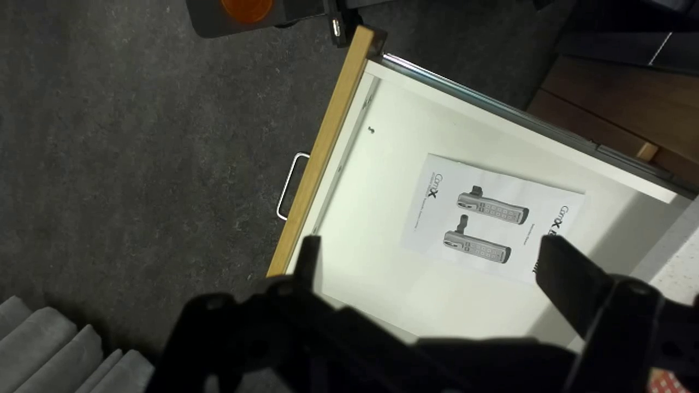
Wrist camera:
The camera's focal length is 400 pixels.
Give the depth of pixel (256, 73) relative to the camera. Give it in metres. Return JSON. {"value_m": 1.299}
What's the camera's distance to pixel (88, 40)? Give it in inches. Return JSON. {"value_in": 53.2}
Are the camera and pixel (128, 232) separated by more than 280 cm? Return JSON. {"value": false}
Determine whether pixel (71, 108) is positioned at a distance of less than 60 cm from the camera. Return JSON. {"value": false}
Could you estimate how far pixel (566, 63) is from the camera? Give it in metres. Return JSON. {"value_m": 0.935}
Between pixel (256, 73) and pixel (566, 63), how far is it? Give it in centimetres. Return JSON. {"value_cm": 89.0}
